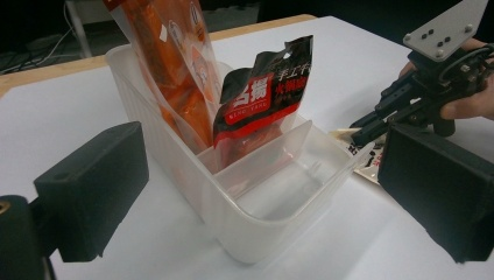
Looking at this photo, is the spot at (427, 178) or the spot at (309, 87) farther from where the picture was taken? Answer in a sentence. The spot at (309, 87), it's more distant.
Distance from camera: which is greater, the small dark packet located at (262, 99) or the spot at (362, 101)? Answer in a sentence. That would be the spot at (362, 101).
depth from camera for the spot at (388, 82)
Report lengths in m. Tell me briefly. 0.454m.
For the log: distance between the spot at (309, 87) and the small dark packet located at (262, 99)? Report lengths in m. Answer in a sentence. I'd say 0.252m.
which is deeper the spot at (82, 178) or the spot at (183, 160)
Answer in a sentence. The spot at (183, 160), it's more distant.
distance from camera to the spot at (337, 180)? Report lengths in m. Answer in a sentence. The depth is 0.170m.
